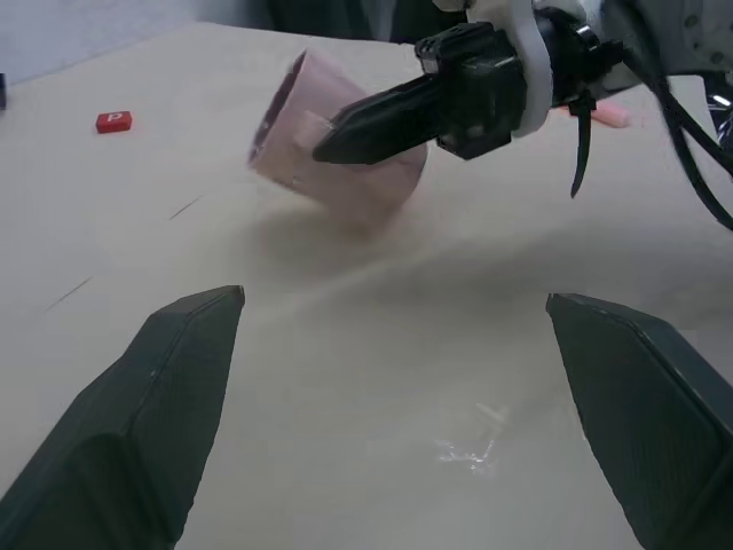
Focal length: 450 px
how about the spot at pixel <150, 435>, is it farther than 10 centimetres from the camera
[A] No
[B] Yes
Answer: A
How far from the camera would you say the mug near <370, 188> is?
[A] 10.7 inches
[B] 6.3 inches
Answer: A
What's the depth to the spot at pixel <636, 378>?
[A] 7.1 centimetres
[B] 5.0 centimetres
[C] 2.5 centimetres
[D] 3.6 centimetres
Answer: A
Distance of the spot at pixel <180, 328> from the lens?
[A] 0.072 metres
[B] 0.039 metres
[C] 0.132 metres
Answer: A
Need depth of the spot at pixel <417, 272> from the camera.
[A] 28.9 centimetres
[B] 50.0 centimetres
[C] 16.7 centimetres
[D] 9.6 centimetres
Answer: A
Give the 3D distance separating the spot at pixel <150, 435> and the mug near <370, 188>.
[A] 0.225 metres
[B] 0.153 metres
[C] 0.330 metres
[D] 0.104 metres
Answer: A
